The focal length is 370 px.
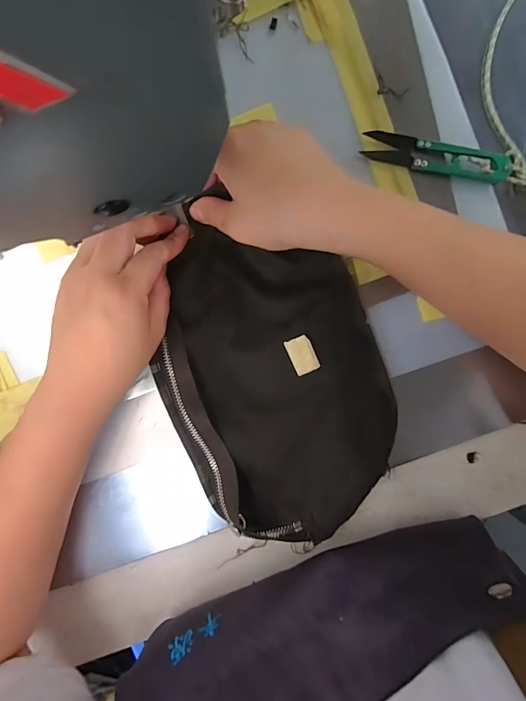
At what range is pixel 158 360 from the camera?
279 mm

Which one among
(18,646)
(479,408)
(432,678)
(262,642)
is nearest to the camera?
(432,678)

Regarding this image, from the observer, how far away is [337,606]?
238 mm

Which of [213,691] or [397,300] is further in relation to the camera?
[397,300]

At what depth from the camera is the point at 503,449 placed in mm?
303

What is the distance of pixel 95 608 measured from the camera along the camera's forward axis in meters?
0.306

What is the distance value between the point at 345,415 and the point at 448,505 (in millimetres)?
119

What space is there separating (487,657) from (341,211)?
0.248 metres

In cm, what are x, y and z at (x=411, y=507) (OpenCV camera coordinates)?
(12.2, 12.9, 30.4)

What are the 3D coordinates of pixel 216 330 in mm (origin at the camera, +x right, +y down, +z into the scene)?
(-35, -15, 279)

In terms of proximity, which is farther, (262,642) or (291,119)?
(291,119)

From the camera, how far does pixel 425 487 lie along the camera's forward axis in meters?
0.304

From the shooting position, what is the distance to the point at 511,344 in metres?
0.244

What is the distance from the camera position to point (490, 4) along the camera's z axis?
0.270 meters

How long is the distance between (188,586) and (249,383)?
18.2 centimetres

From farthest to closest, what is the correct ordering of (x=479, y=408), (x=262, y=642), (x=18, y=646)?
(x=479, y=408), (x=18, y=646), (x=262, y=642)

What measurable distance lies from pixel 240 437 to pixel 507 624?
0.188 m

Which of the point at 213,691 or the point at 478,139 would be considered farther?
the point at 478,139

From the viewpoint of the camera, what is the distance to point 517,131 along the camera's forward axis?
10.93 inches

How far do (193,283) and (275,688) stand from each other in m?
0.253

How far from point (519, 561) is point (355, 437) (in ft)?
0.758

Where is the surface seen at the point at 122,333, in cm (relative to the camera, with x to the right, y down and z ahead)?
(-8.8, -1.1, 23.1)

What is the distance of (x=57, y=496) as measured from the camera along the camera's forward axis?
255mm
